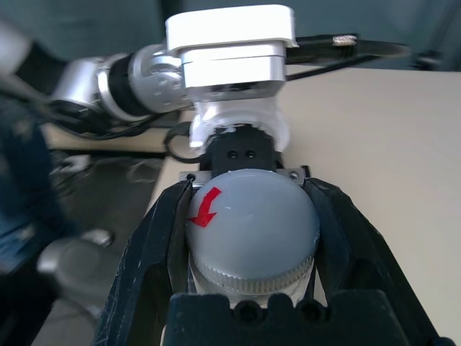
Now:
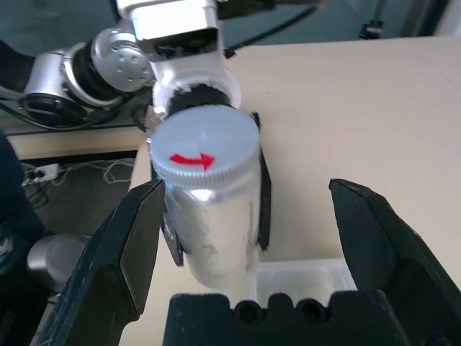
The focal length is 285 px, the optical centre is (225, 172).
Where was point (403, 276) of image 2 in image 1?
on the gripper
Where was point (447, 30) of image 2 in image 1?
out of view
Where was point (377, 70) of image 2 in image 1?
[433, 106]
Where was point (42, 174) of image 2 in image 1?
[71, 164]
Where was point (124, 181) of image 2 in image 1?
[148, 181]
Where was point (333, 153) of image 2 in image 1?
[375, 196]
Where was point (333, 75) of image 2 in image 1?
[382, 106]
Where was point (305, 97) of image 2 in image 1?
[348, 127]
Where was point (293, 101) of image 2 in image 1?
[335, 130]
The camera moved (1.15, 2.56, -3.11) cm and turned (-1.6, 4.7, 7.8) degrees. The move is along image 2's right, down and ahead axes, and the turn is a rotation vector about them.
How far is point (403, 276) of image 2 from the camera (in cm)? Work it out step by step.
Match in image 1: it moves with the camera, so can't triangulate
Estimated depth ≈ 7.5 cm
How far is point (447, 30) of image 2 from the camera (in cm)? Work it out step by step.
Match in image 1: out of view, so can't triangulate
Estimated depth ≈ 140.3 cm
